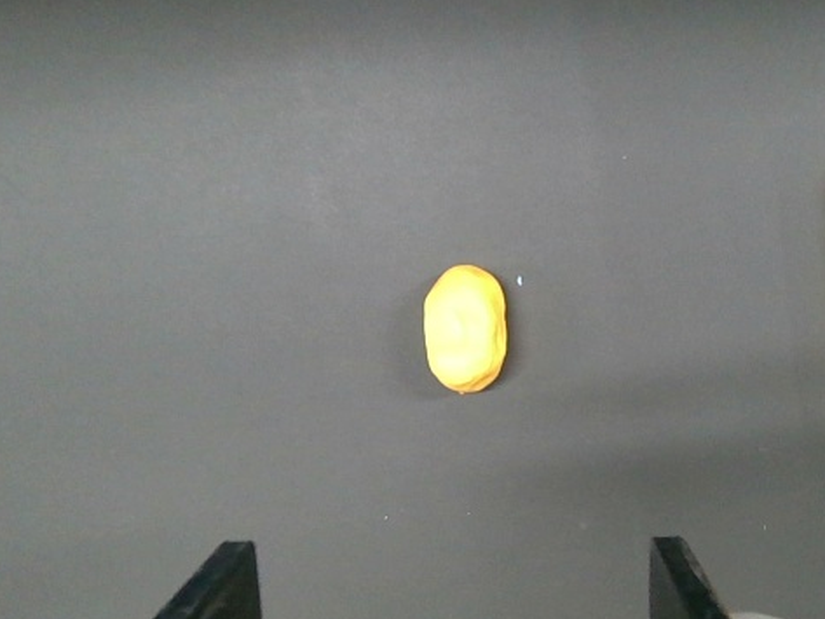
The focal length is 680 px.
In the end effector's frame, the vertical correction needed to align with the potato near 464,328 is 3.5 cm up.
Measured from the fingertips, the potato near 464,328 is 31.7 cm away.
